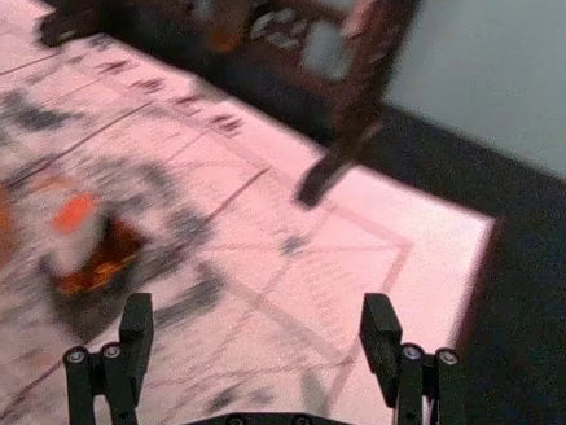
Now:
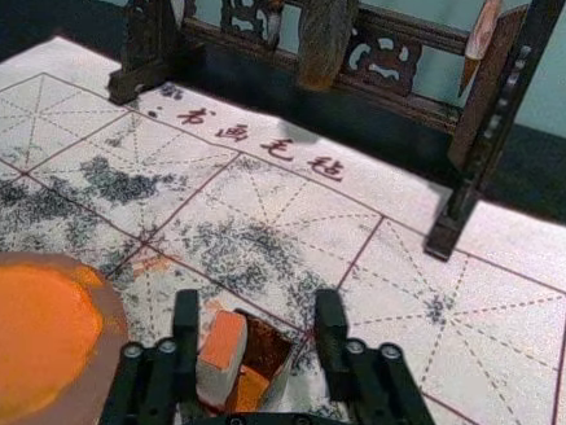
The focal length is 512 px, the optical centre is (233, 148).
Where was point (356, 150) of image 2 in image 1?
[258, 112]
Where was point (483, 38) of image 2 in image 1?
[358, 18]
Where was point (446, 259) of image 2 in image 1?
[308, 208]
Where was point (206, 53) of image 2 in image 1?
[136, 11]
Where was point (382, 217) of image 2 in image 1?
[264, 168]
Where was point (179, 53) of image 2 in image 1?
[110, 7]
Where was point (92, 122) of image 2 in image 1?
[16, 59]
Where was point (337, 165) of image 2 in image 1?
[236, 122]
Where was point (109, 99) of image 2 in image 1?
[37, 41]
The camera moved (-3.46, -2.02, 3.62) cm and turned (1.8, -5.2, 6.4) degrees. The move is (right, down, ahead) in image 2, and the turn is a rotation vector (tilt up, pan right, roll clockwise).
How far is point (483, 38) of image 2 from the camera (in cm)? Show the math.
In image 1: (358, 18)
Lens distortion: small
With the camera's turn undone = (358, 18) rotated by (-1.8, 5.2, -6.4) degrees = (392, 16)
Disparity in x = 392 - 483 = -91 px
Pixels from centre = 392 - 233 = 159 px
Depth = (focal length × move right - pixels from centre × move ahead) / disparity = (512 × (-3.46) - 159 × 3.62) / (-91) = (-1771.52 - 575.58) / (-91) = -2347.1 / (-91) = 25.8 cm
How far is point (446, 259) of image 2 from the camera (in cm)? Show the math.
In image 1: (308, 208)
Lens distortion: small
With the camera's turn undone = (308, 208) rotated by (-1.8, 5.2, -6.4) degrees = (364, 214)
Disparity in x = 364 - 446 = -82 px
Pixels from centre = 364 - 233 = 131 px
Depth = (focal length × move right - pixels from centre × move ahead) / disparity = (512 × (-3.46) - 131 × 3.62) / (-82) = (-1771.52 - 474.22) / (-82) = -2245.74 / (-82) = 27.4 cm
